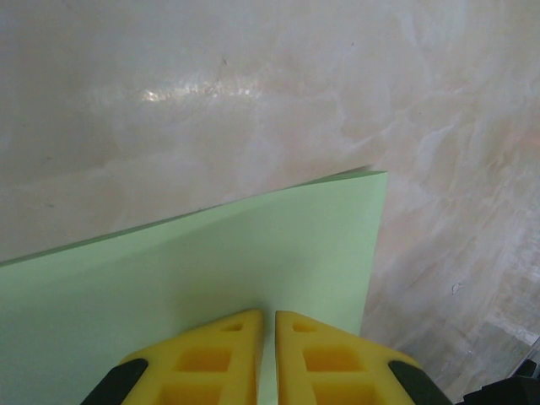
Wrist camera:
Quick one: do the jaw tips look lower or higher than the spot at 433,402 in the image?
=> higher
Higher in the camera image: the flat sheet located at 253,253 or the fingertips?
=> the flat sheet located at 253,253
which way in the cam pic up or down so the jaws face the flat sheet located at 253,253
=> up
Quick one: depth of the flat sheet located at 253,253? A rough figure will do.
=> 8 cm
